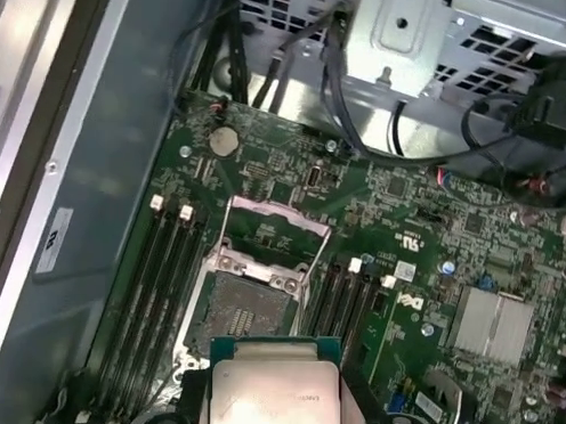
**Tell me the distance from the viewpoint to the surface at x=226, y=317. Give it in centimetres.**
30.1

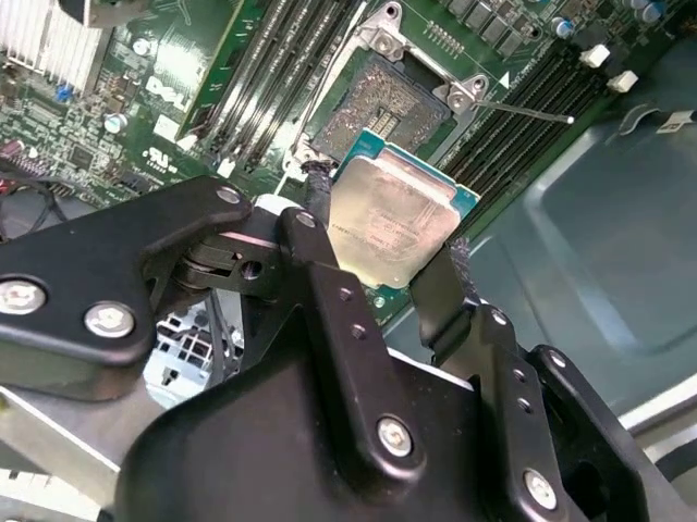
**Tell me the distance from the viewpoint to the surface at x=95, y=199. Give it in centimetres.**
26.4

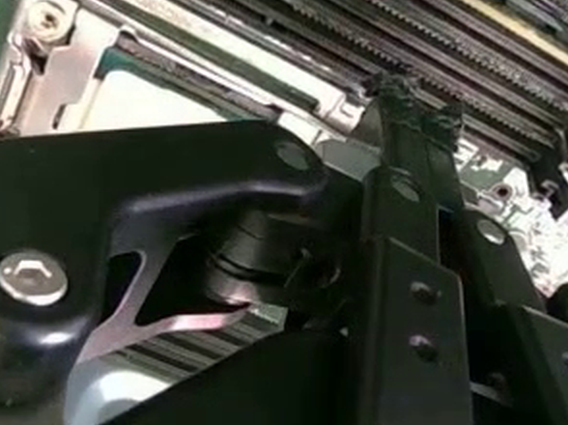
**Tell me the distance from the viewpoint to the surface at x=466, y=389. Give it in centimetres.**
7.9

